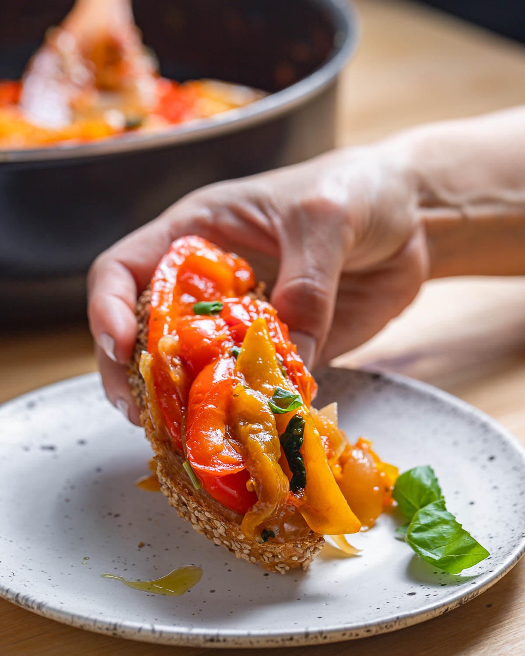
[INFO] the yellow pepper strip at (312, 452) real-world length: 7.9 cm
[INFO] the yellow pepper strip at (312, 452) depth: 45.8 cm
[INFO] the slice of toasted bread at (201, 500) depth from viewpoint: 47.7 cm
